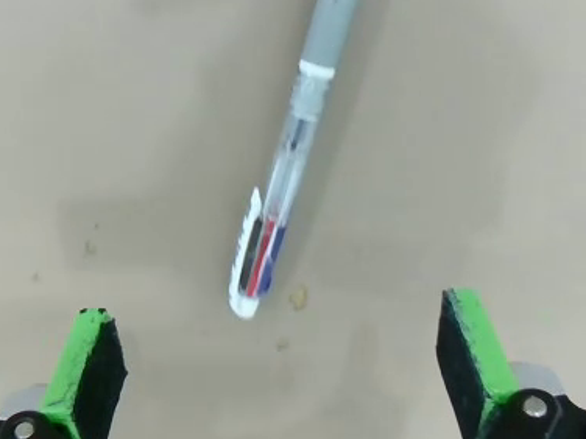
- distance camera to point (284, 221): 18.5cm.
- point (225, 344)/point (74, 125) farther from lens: Point (225, 344).
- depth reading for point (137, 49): 16.2cm.
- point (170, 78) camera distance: 16.7cm.
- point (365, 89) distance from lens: 17.5cm.
